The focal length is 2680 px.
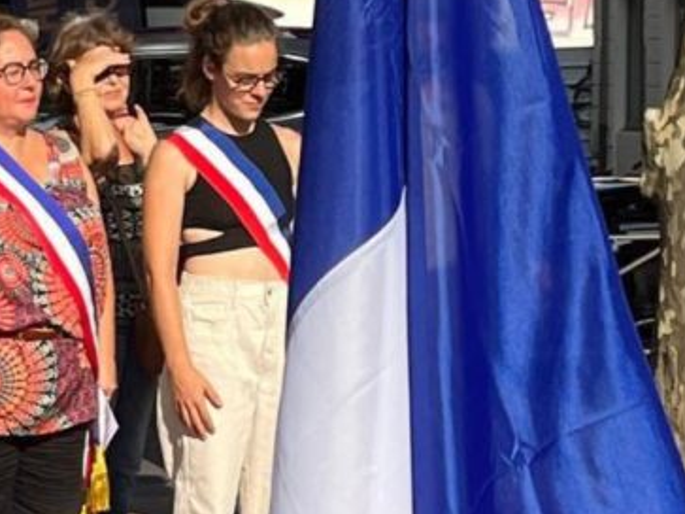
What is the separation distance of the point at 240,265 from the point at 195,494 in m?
0.56

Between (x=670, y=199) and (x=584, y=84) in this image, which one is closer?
(x=670, y=199)

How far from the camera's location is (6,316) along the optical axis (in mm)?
6067

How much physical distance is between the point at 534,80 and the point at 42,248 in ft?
8.93

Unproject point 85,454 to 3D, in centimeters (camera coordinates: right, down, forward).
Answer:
(-60, 46, 628)

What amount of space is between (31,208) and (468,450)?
2.73 m

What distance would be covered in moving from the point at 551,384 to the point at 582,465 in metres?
0.11

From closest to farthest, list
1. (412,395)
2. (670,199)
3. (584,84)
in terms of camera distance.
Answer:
1. (412,395)
2. (670,199)
3. (584,84)

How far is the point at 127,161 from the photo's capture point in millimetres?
7173

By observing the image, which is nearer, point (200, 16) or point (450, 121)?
point (450, 121)

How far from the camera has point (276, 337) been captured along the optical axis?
6.45 metres

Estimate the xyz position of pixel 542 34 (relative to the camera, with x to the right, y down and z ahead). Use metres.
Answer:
(0.26, -0.29, 3.54)

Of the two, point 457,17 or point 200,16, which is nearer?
point 457,17

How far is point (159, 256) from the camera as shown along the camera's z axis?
6314 millimetres

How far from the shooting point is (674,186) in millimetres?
6190

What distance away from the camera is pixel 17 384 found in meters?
6.08

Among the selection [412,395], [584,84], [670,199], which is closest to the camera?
[412,395]

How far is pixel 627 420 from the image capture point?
11.5 ft

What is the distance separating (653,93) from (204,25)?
98.5 feet

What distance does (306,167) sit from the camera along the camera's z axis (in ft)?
11.7

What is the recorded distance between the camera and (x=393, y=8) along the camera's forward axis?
3.54 m

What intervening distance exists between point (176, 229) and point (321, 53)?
283 centimetres

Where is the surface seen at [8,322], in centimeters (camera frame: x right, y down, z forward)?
(-76, 15, 607)
